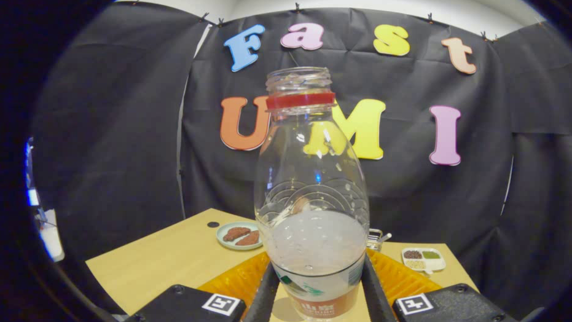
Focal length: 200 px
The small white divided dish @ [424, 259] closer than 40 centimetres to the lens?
no
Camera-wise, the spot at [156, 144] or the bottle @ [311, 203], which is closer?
the bottle @ [311, 203]
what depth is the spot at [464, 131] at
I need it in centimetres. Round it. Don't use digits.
sixty-three centimetres
